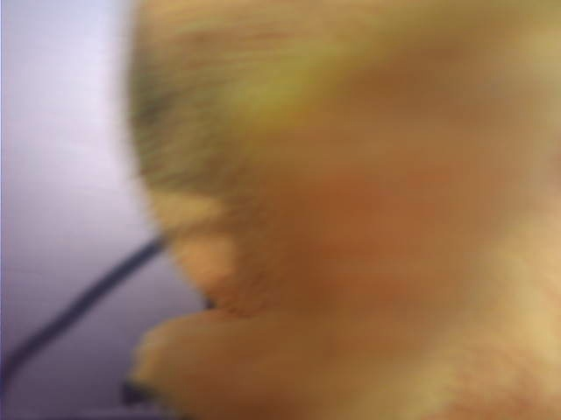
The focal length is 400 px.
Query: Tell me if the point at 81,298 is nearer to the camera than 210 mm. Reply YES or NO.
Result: YES.
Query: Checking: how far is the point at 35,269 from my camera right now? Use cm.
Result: ~9.4 cm.
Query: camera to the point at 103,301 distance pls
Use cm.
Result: ~9.9 cm.
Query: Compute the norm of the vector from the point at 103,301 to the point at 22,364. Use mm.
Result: ~26 mm.
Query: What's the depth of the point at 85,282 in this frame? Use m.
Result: ~0.098 m.
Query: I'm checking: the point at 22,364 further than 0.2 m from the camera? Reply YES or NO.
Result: NO.
